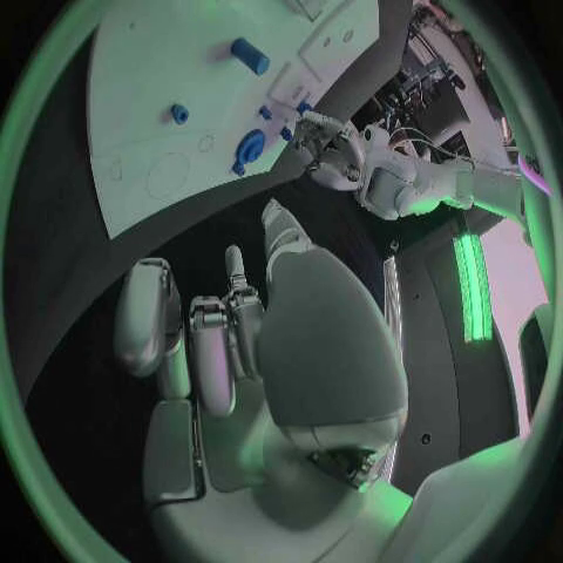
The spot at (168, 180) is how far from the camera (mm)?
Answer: roughly 159 mm
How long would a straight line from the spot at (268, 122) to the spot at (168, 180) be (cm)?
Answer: roughly 17.9 cm
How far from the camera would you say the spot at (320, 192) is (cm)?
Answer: roughly 166.1 cm
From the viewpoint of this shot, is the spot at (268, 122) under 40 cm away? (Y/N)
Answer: Y
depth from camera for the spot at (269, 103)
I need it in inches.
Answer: roughly 7.1 in
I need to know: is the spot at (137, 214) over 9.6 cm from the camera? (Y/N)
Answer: Y
